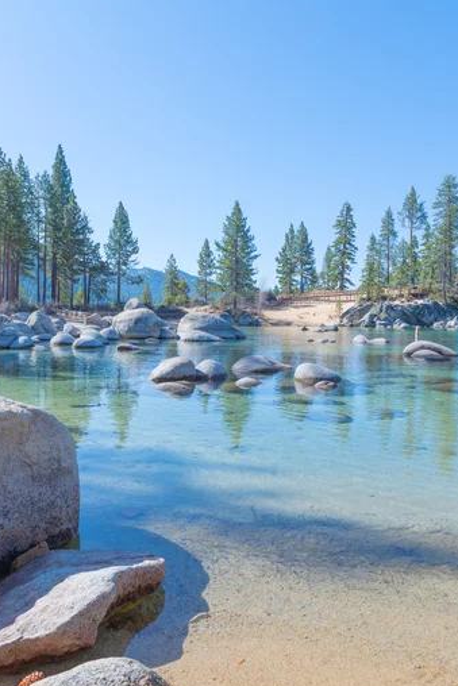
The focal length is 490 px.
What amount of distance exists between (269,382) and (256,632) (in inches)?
409

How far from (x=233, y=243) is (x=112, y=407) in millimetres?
50905

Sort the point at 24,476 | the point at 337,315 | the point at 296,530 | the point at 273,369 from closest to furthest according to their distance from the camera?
the point at 24,476 < the point at 296,530 < the point at 273,369 < the point at 337,315

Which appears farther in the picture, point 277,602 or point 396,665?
point 277,602

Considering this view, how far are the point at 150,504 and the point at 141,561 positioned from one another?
1.71 metres

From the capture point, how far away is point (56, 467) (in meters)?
4.07

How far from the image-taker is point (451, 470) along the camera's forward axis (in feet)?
20.3

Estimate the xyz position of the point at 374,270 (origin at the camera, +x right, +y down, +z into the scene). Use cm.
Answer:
(1976, -979, 6567)

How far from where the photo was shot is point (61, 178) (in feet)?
185

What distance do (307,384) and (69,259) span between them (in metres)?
44.1

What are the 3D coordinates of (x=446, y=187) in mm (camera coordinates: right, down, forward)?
(28375, -20349, 62765)

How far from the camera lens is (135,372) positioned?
15.3 metres

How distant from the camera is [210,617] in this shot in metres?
3.14

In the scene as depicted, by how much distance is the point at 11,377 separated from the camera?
44.9 feet

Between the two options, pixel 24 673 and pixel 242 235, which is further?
pixel 242 235

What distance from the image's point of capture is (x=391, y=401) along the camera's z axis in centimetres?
1077

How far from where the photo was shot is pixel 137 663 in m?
2.44

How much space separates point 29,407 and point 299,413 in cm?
619

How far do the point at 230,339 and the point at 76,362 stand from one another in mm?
14043

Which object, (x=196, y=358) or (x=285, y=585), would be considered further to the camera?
(x=196, y=358)

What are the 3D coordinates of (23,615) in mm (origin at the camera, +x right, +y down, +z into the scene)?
(-1143, 1516, 2808)

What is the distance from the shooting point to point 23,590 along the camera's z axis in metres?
3.04

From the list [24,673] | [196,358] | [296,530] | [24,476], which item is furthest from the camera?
[196,358]
